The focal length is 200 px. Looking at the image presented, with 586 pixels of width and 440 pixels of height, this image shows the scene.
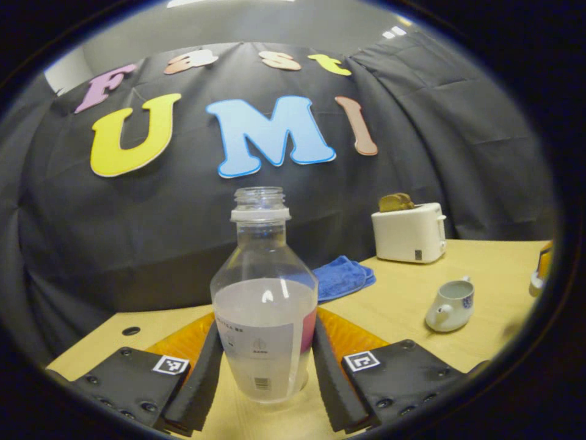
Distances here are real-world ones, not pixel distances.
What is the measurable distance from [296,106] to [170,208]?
52.7 cm

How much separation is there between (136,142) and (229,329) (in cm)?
58.4

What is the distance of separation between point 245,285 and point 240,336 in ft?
0.09

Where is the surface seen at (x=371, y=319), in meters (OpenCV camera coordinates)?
(0.142, 0.188, 0.274)

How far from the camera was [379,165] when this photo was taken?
647mm

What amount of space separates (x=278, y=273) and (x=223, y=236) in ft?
1.32

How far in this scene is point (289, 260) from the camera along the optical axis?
8.9 centimetres

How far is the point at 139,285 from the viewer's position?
1.222ft

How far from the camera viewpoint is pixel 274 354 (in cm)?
7.1

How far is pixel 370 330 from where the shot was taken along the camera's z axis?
0.801 feet

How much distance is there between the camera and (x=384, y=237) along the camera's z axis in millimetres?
546

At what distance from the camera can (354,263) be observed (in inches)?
21.03

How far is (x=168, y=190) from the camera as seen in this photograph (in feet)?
1.33

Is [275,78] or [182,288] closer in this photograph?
[182,288]

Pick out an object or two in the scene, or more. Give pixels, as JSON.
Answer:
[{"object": "teapot", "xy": [449, 305]}, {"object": "clear uncapped water bottle", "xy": [263, 305]}]

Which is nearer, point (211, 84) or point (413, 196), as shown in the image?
point (211, 84)

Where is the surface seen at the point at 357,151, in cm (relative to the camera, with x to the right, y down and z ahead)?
(22.9, -26.4, 61.1)

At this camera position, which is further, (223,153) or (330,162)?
(330,162)
